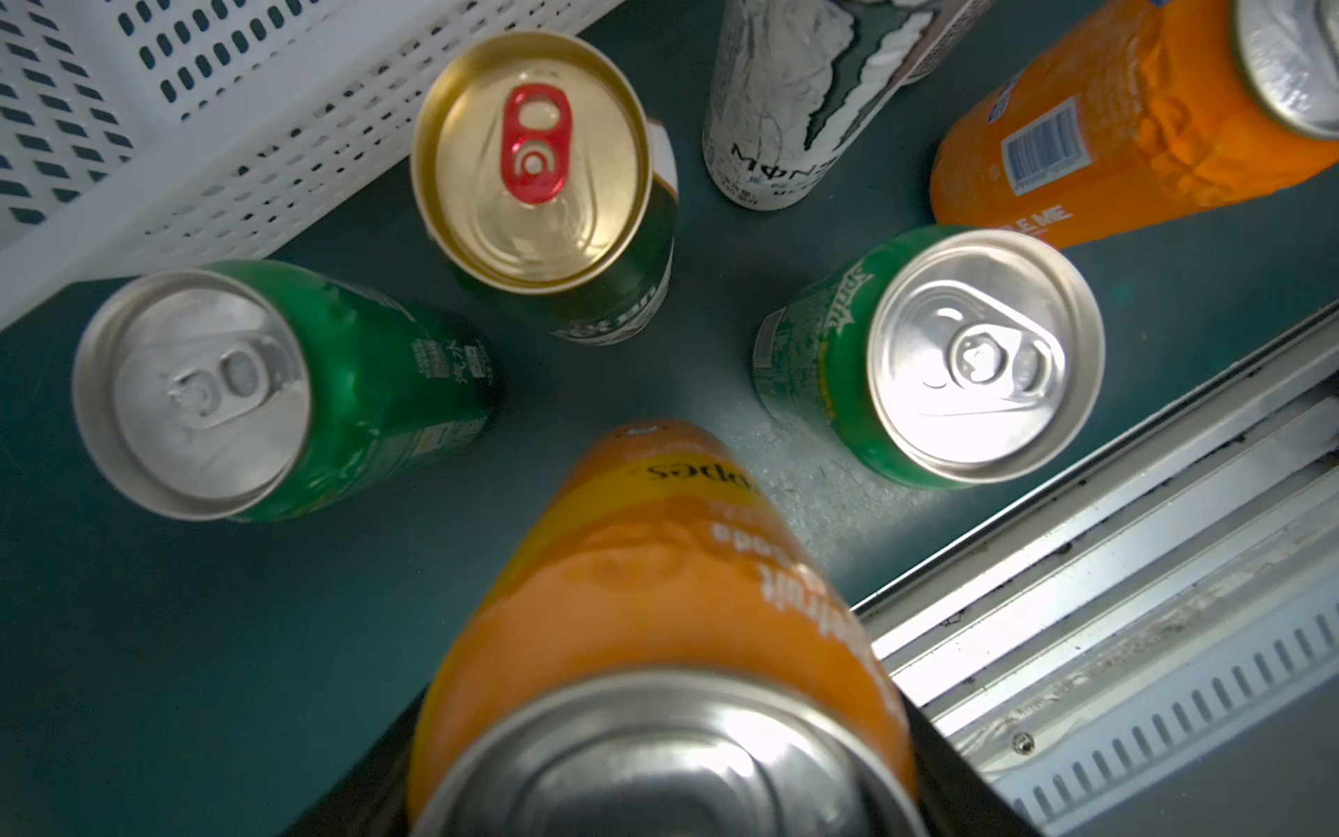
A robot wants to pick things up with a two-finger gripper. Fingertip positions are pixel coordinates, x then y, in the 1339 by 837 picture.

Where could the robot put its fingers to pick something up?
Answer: [[900, 206], [902, 513]]

